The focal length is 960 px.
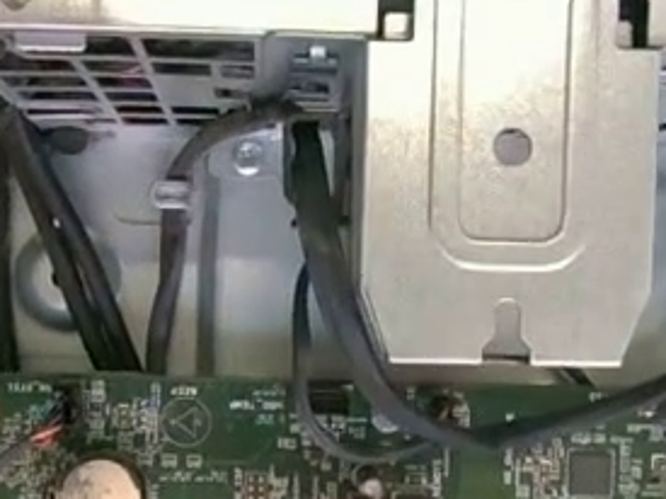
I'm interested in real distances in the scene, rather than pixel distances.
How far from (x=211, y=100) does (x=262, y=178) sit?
0.042 metres

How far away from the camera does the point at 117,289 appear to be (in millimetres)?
253

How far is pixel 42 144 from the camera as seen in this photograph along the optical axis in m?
0.247

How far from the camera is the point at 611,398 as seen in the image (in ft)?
0.780

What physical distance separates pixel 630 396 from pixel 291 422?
8.4 centimetres

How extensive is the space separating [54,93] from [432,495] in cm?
13.3

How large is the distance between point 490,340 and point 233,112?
9.4cm

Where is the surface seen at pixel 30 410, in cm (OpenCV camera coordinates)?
(-7.6, 4.0, 23.4)

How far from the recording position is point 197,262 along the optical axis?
0.255m

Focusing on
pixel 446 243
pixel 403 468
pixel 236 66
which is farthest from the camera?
pixel 403 468

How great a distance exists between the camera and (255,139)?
0.253 metres

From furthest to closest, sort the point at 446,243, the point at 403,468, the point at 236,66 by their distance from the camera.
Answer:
the point at 403,468, the point at 236,66, the point at 446,243

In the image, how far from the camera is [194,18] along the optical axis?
0.163 m

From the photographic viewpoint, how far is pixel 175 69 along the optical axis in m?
0.188

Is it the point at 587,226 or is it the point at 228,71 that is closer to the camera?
the point at 587,226

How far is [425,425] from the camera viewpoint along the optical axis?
0.639 ft

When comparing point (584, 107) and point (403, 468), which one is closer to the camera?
point (584, 107)

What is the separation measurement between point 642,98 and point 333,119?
53mm

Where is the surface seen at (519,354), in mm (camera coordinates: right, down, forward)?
(31, 18, 161)

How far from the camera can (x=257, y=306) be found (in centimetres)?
25.5

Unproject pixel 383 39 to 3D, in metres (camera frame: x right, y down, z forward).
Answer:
(0.008, -0.034, 0.165)

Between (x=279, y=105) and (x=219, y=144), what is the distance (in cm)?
4.3

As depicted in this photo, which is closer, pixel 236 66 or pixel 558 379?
pixel 236 66
